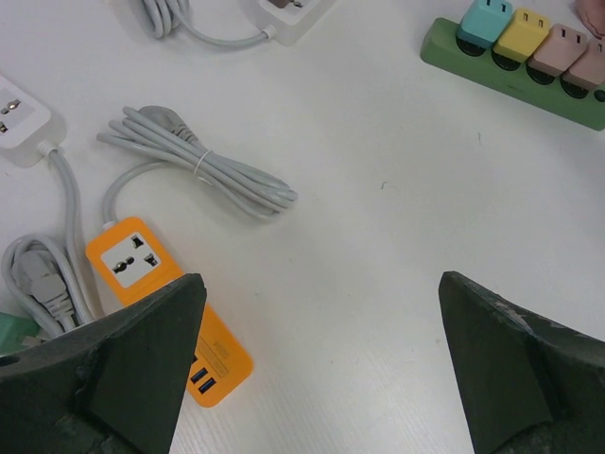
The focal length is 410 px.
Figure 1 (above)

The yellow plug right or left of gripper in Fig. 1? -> Right.
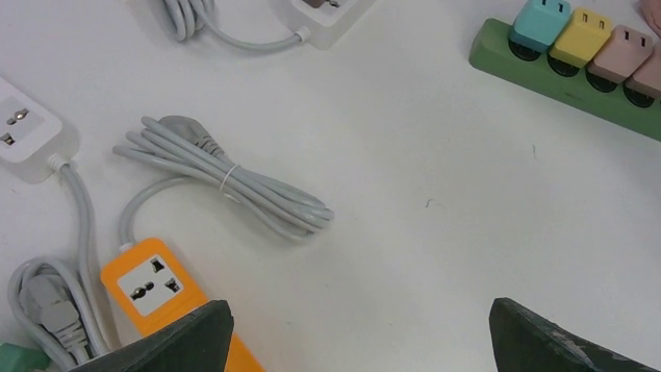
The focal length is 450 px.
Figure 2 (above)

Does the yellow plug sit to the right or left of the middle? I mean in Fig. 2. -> Right.
